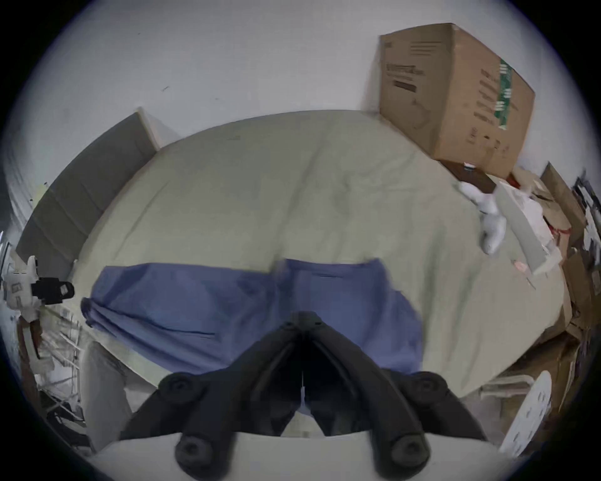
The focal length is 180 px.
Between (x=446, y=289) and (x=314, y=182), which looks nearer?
(x=446, y=289)

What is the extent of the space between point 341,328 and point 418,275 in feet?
0.477

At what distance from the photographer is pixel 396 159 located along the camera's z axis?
42.6cm

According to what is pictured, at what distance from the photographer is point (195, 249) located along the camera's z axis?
0.297 m

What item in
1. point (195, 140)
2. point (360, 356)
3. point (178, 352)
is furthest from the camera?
point (195, 140)

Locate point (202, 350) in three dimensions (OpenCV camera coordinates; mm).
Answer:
(-131, 146, 184)

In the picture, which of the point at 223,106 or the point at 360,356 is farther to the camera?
the point at 223,106

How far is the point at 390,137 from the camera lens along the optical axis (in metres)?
0.536

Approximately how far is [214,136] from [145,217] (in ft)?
1.843

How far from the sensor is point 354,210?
0.316 metres

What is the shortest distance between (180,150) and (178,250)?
2.435 feet

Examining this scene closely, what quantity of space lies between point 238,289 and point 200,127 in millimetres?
1155

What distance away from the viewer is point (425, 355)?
0.518 ft

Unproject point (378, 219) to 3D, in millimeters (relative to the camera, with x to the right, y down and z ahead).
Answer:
(140, -38, 299)

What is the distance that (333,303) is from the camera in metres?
0.210

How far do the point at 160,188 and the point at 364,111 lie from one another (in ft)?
3.471

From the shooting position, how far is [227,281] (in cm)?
25.0

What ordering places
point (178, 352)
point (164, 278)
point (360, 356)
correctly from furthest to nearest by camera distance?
point (164, 278)
point (178, 352)
point (360, 356)

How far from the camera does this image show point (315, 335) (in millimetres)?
77

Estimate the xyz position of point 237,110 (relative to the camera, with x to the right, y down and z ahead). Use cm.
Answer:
(-36.9, -76.2, 81.8)

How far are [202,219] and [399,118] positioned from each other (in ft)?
2.848

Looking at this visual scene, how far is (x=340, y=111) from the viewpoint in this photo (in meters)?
0.775

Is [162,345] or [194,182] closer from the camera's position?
[162,345]
